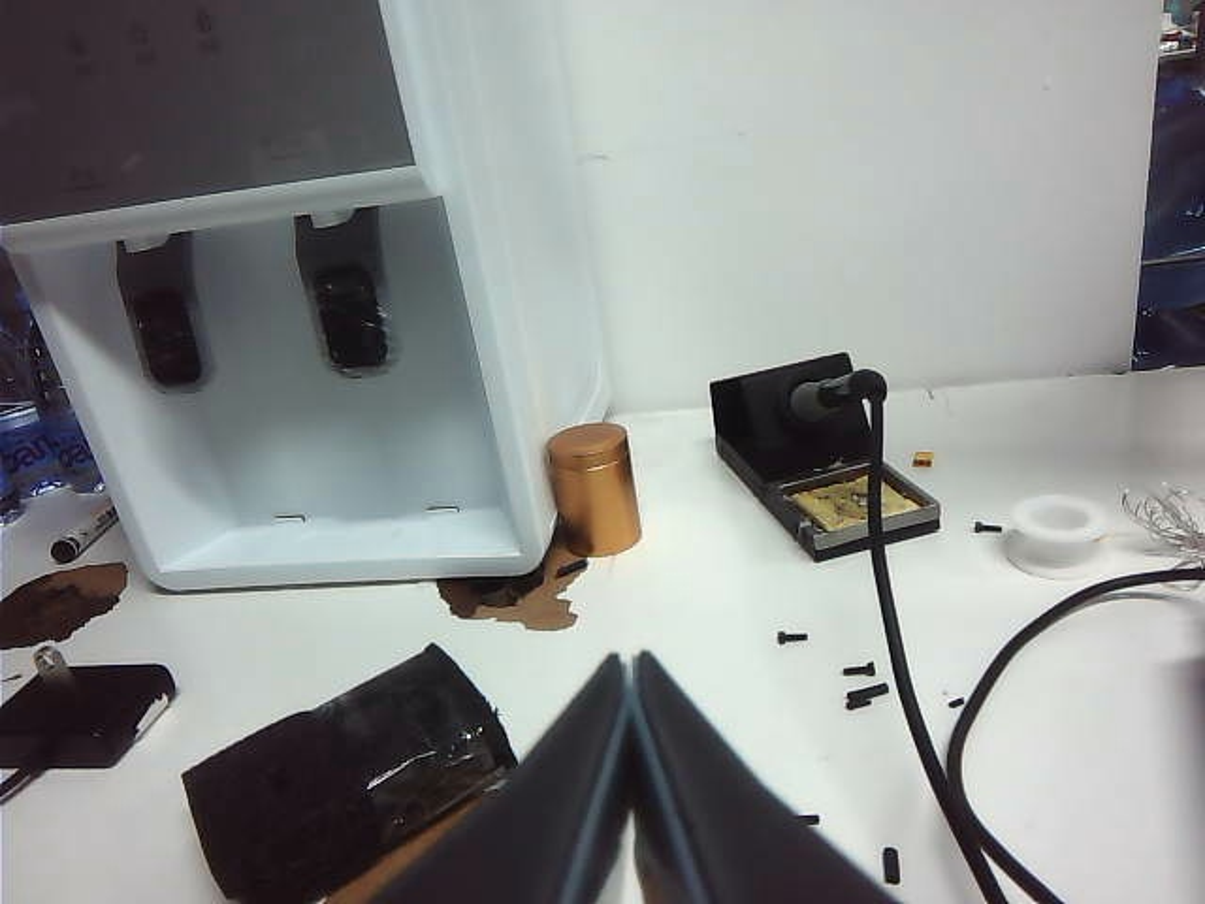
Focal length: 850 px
### Ignore everything else; how wide is the copper can?
1) 4.4 centimetres
2) 9.0 centimetres
1

### What depth does the camera see the copper can at?
1) 91.2 centimetres
2) 45.0 centimetres
3) 185.1 centimetres
2

### Roughly how long would you say the copper can is?
1) 3.5 centimetres
2) 15.3 centimetres
3) 32.0 centimetres
4) 7.3 centimetres
4

